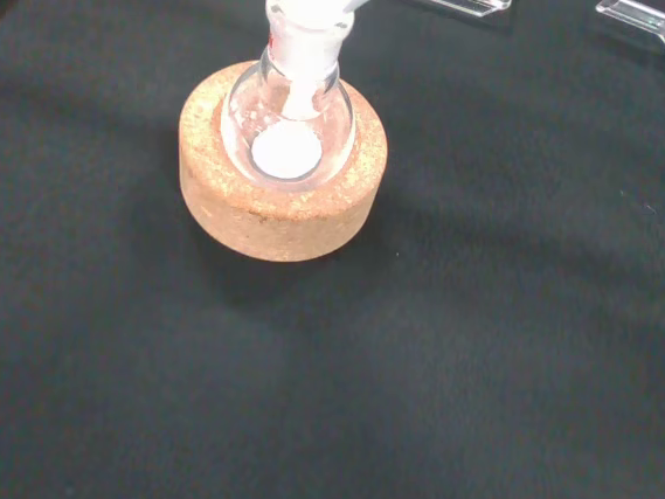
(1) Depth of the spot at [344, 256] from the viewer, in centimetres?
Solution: 28.1 centimetres.
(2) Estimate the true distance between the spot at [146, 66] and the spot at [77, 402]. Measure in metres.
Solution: 0.153 metres.
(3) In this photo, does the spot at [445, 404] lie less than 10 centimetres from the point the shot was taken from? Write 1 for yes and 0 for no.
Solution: 0
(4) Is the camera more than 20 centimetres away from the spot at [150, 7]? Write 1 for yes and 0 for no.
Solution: 1
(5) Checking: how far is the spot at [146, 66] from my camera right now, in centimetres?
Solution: 31.5 centimetres.
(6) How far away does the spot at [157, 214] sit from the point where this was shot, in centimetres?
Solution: 27.6 centimetres.
